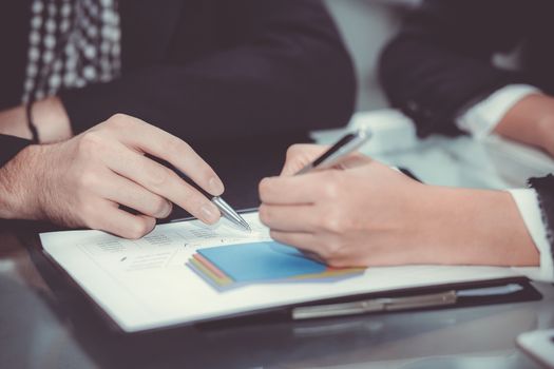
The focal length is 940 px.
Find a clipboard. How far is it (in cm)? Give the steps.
Pixel: (319, 303)
Edges: (65, 282), (538, 294)
Size in the image = √((538 - 65)² + (294 - 282)²) = 473 px
Physical size ≈ 28.7 cm
Distance from the camera = focal length · physical size / size in the image = 940 · 28.7 / 473 = 57.0 cm
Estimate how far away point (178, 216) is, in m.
0.697
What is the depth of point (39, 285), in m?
0.632
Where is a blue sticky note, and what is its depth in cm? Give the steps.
Pixel: (261, 261)
Edges: (198, 252), (326, 267)
Size in the image = √((326 - 198)² + (267 - 252)²) = 129 px
Physical size ≈ 8.2 cm
Distance from the camera = focal length · physical size / size in the image = 940 · 8.2 / 129 = 59.8 cm
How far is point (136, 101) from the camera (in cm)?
89.1
